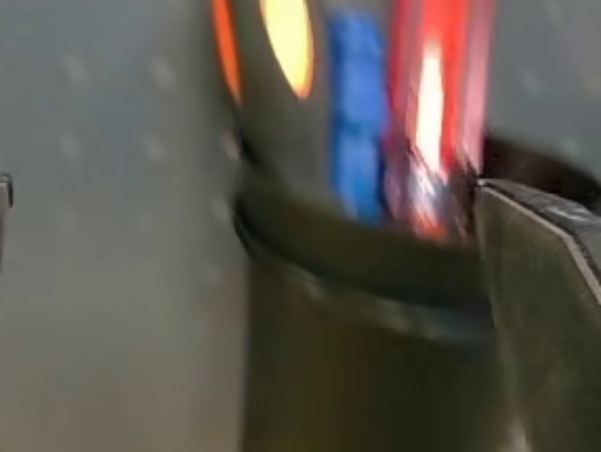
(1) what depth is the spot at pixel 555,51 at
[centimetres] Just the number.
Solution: 27.4
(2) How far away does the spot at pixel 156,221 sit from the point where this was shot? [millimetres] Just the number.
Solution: 257
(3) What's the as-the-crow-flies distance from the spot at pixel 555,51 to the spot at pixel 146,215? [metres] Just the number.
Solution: 0.141
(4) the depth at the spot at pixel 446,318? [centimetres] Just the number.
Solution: 16.7
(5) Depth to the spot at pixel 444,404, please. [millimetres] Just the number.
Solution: 179
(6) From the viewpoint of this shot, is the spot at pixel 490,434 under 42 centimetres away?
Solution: Yes
